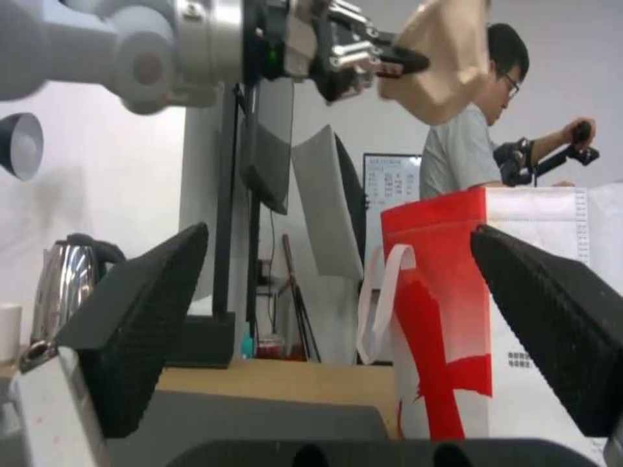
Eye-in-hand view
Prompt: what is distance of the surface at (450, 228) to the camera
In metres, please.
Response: About 0.337 m

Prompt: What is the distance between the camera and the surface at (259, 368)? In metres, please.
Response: About 0.802 m

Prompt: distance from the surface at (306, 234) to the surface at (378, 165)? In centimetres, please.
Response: About 88.6 cm

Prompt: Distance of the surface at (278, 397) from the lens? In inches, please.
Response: About 25.5 in

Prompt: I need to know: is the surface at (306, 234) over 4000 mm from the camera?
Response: No

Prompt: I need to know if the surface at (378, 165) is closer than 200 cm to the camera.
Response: No

